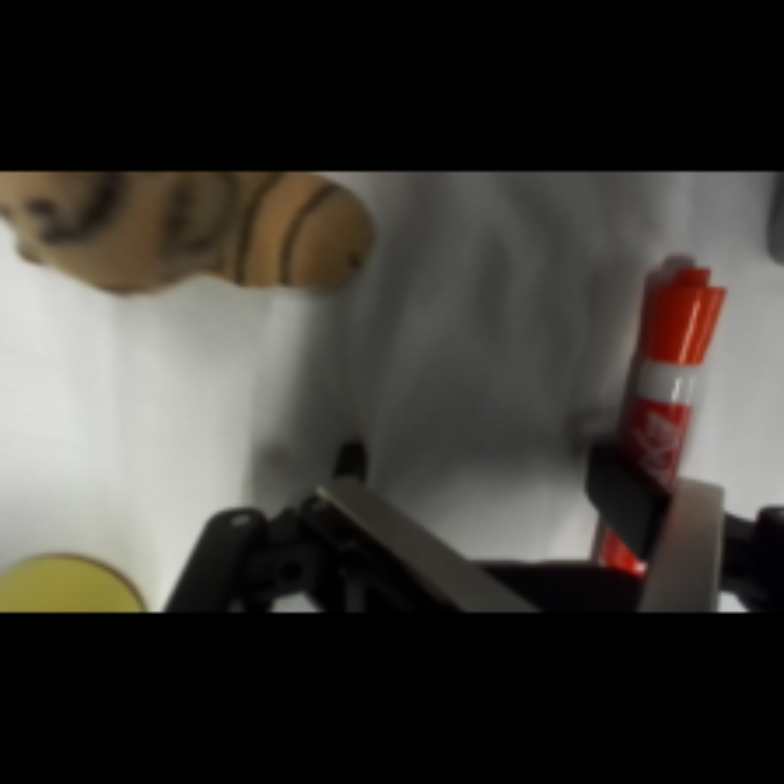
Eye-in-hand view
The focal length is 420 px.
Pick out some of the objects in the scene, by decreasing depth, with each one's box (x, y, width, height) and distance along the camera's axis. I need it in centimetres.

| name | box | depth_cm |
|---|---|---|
| red marker | [598, 270, 130, 304] | 13.0 |
| brown striped toy | [0, 172, 374, 122] | 5.8 |

